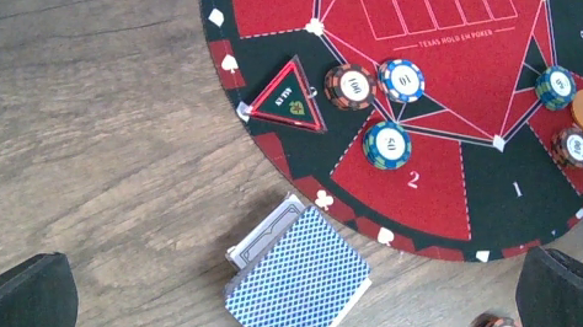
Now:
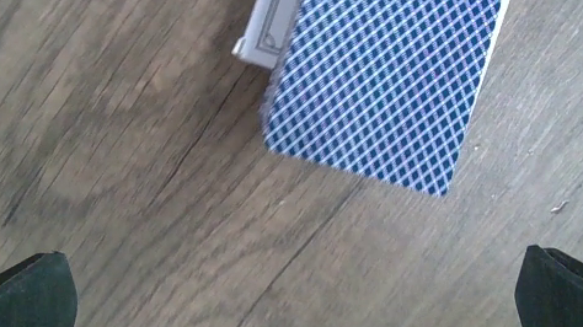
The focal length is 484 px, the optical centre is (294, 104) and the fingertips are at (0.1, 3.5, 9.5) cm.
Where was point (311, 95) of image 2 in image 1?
[256, 290]
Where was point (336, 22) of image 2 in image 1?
[283, 263]
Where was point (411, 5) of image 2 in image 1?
[317, 272]
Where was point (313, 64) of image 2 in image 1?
[264, 276]
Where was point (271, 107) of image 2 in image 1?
[235, 287]
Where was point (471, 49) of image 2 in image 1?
[334, 306]
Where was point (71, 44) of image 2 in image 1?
[150, 203]
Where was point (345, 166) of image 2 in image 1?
out of view
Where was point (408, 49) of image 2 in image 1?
[307, 292]
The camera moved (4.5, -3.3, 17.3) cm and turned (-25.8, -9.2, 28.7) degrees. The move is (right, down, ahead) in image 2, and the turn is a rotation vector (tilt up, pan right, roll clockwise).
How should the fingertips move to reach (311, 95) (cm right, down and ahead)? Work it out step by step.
Same point in image 1: (256, 290)
Lens distortion: small
Corrected for the turn = (256, 290) rotated by (25.8, 9.2, -28.7) degrees = (369, 49)
Parallax in x = 369 - 311 = 58 px
Pixels from centre = 369 - 294 = 75 px
Depth = (focal length · move right - pixels from centre · move ahead) / parallax = (484 · 4.5 - 75 · 17.3) / 58 = (2178 - 1297.5) / 58 = 880.5 / 58 = 15.2 cm
Right of the camera = (x - centre x) · depth / focal length = (311 - 294) · 15.2 / 484 = 0.5 cm
Down from the camera = (y - centre y) · depth / focal length = (95 - 104) · 15.2 / 484 = -0.3 cm
Offset = (right, down, depth) - fingertips = (0.5, -0.3, 15.2) - (0.1, 3.5, 9.5) = (0.4, -3.8, 5.7) cm
Between the fingers? no
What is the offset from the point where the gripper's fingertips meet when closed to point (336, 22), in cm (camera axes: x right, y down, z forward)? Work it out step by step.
Same point in image 1: (283, 263)
Lens distortion: small
Corrected for the turn = (283, 263) rotated by (25.8, 9.2, -28.7) degrees = (381, 15)
Parallax in x = 381 - 336 = 45 px
Pixels from centre = 381 - 294 = 87 px
Depth = (focal length · move right - pixels from centre · move ahead) / parallax = (484 · 4.5 - 87 · 17.3) / 45 = (2178 - 1505.1) / 45 = 672.9 / 45 = 15.0 cm
Right of the camera = (x - centre x) · depth / focal length = (336 - 294) · 15.0 / 484 = 1.3 cm
Down from the camera = (y - centre y) · depth / focal length = (22 - 104) · 15.0 / 484 = -2.5 cm
Offset = (right, down, depth) - fingertips = (1.3, -2.5, 15.0) - (0.1, 3.5, 9.5) = (1.2, -6.0, 5.5) cm
Between the fingers? no
